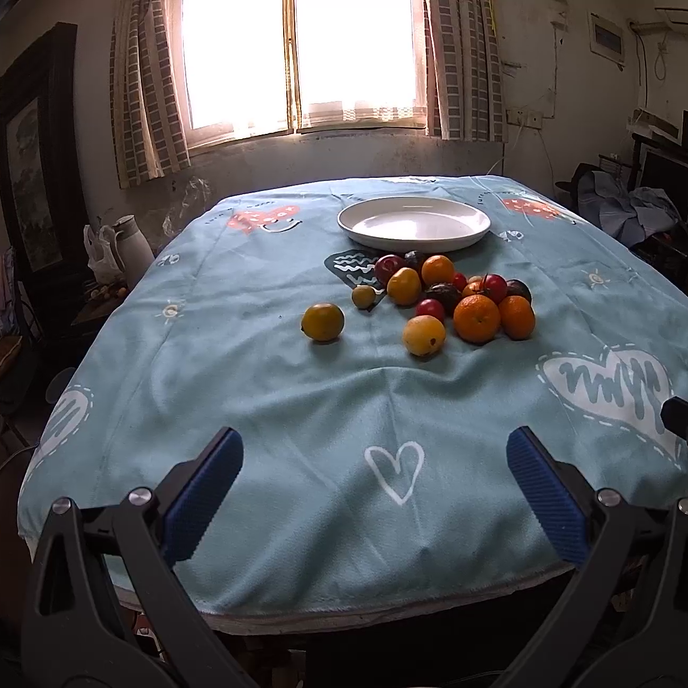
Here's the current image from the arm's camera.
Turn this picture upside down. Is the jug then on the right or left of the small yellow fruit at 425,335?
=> right
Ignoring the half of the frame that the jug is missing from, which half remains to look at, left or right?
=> left
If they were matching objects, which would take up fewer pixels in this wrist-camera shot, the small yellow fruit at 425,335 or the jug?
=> the jug
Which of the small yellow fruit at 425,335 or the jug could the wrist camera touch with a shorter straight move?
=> the small yellow fruit
